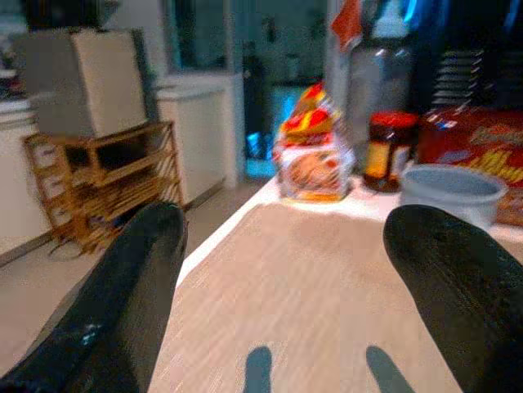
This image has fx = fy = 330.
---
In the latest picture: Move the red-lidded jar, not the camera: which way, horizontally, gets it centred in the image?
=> left
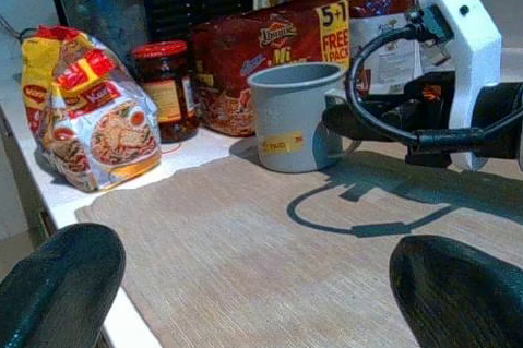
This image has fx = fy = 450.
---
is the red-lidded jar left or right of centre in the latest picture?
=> left
